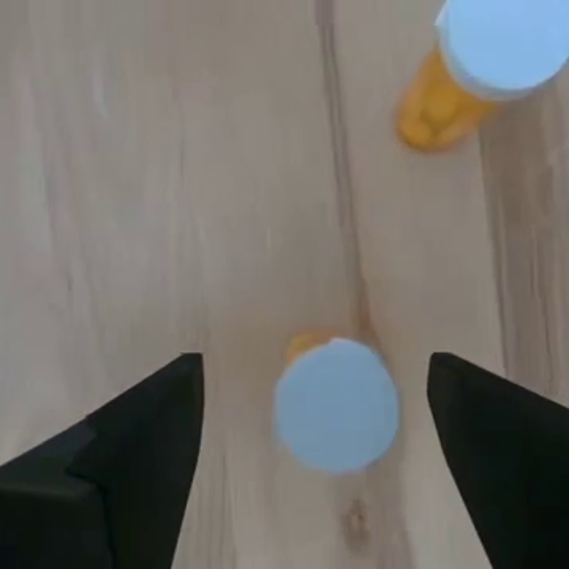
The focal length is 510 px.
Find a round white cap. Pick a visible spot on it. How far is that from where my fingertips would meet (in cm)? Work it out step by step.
Where the fingertips would meet: pixel (319, 378), depth ≈ 11.0 cm
Round white cap: pixel (337, 395), depth ≈ 10.5 cm
Ahead = object depth − fingertip depth = 10.5 − 11.0 = -0.5 cm
Right of the fingertips ≈ 0.3 cm
Down from the fingertips ≈ 0.3 cm
Distance = √(ahead² + right² + down²) = √((-0.5)² + 0.3² + 0.3²) = 0.7 cm
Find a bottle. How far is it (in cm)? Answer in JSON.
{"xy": [501, 49], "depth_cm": 10.3}
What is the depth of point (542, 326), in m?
0.164
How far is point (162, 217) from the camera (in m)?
0.165
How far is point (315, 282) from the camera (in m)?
0.165
